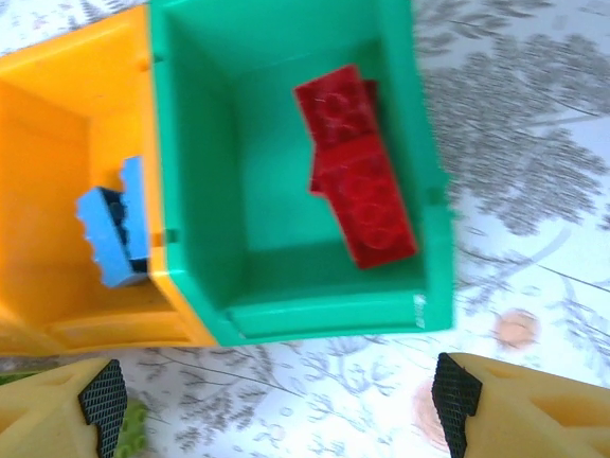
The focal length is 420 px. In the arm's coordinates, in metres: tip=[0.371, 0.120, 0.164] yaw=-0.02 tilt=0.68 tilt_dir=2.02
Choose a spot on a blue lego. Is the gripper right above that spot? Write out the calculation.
Blue lego: pixel (113, 233)
Spot straight below the gripper: (358, 325)
Gap right in the picture ≈ -0.146 m
Gap up in the picture ≈ 0.052 m
Picture right, in the arm's axes = (cos(yaw), sin(yaw)) = (cos(-0.02), sin(-0.02)) = (1.000, -0.020)
Picture up, in the arm's axes = (-sin(yaw), cos(yaw)) = (0.020, 1.000)
Move = gap right × picture right + gap up × picture up = -0.146 × (1.000, -0.020) + 0.052 × (0.020, 1.000) = (-0.145, 0.055) m
Goal = tip + move = (0.371, 0.120) + (-0.145, 0.055) = (0.226, 0.175) m
Distance to move = √((-0.145)² + 0.055²) = 0.155 m
Lined up (within 0.02 m)? 0.155 ≥ 0.02, so no
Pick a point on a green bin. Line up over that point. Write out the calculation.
Green bin: pixel (197, 175)
Spot straight below the gripper: (358, 325)
Gap right in the picture ≈ -0.072 m
Gap up in the picture ≈ 0.075 m
Picture right, in the arm's axes = (cos(yaw), sin(yaw)) = (cos(-0.02), sin(-0.02)) = (1.000, -0.020)
Picture up, in the arm's axes = (-sin(yaw), cos(yaw)) = (0.020, 1.000)
Move = gap right × picture right + gap up × picture up = -0.072 × (1.000, -0.020) + 0.075 × (0.020, 1.000) = (-0.070, 0.076) m
Goal = tip + move = (0.371, 0.120) + (-0.070, 0.076) = (0.301, 0.196) m
Distance to move = √((-0.070)² + 0.076²) = 0.103 m
Lined up to begin with (within 0.02 m)? 0.103 ≥ 0.02, so no
